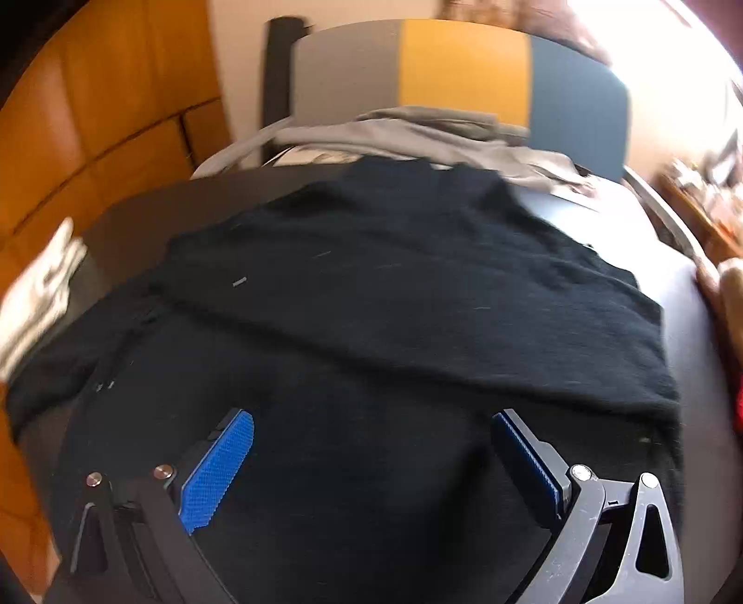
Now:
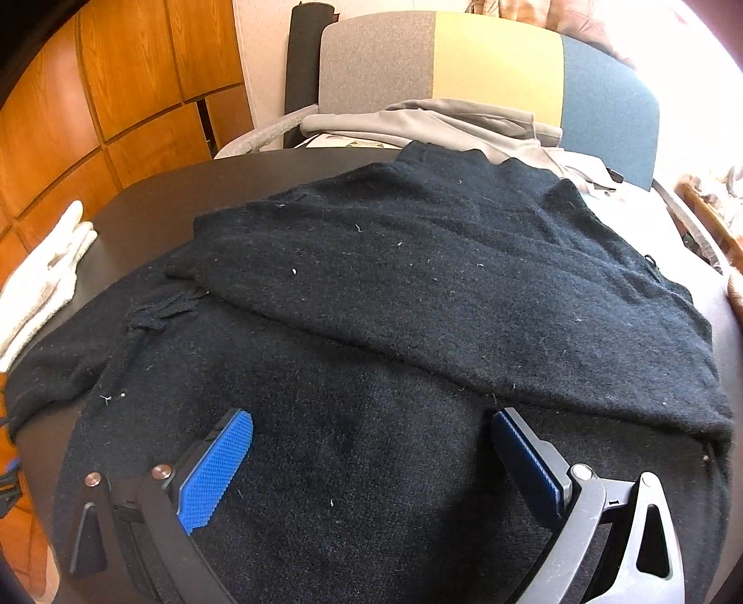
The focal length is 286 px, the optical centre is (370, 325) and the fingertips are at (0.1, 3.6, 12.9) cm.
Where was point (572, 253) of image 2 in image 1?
[493, 249]
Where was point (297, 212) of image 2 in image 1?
[248, 231]
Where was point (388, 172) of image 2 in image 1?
[329, 189]
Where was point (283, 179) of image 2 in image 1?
[245, 199]
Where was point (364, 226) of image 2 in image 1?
[304, 240]
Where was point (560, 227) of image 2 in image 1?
[489, 225]
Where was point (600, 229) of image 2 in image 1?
[534, 223]
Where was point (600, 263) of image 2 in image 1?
[526, 255]
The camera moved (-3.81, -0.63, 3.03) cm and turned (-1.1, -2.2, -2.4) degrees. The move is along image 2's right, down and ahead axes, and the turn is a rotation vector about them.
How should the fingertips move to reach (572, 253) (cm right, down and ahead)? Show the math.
Same point in image 1: (493, 249)
Lens distortion: too large to triangulate
Depth by eye ≈ 15.4 cm
Right of the camera ≈ 13.8 cm
Down from the camera ≈ -4.9 cm
From the fingertips = (right, down, depth) − fingertips = (13.8, -4.9, 15.4) − (0.1, 3.6, 12.9) = (13.7, -8.5, 2.5) cm
Is that point where the fingertips would close? no
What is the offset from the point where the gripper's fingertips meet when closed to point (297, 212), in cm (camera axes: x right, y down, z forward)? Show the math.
Same point in image 1: (248, 231)
Lens distortion: too large to triangulate
Depth by eye ≈ 19.6 cm
Right of the camera ≈ -5.4 cm
Down from the camera ≈ -8.4 cm
From the fingertips = (right, down, depth) − fingertips = (-5.4, -8.4, 19.6) − (0.1, 3.6, 12.9) = (-5.5, -12.0, 6.7) cm
Is that point where the fingertips would close? no
